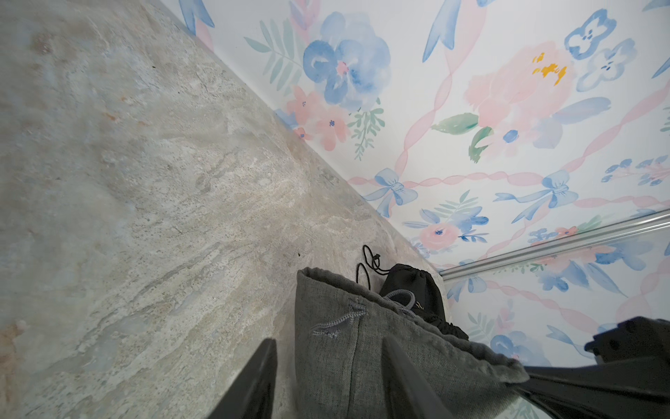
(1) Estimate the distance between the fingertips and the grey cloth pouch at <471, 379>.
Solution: 0.129 metres
